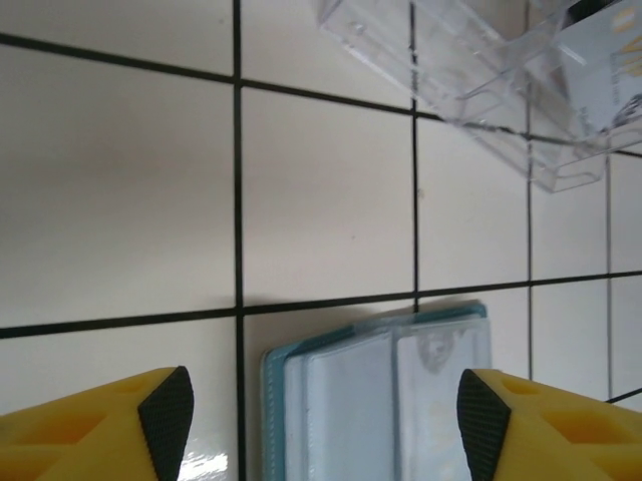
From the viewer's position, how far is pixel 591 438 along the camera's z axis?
6.8 cm

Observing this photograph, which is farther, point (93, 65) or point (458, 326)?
point (458, 326)

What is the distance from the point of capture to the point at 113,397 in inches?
2.94

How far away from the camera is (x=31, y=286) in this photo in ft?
0.453

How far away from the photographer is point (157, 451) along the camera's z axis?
3.05 inches

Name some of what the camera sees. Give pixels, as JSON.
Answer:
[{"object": "clear tray", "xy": [471, 70]}]

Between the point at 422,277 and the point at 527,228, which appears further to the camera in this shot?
the point at 527,228

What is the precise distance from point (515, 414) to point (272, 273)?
0.126 metres

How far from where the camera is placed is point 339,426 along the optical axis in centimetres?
19.3

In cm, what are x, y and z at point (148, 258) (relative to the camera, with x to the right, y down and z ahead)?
(-6.7, 0.6, 15.6)

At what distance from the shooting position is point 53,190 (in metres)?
0.141

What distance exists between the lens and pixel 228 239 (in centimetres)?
17.1

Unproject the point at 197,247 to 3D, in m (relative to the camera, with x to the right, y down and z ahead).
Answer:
(-0.051, 0.002, 0.165)

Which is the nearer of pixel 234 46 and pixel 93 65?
pixel 93 65

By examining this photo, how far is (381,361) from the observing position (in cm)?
20.2

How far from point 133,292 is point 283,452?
0.096 metres

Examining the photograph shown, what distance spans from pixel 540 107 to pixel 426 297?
0.530 ft

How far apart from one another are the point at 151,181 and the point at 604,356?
34.8cm
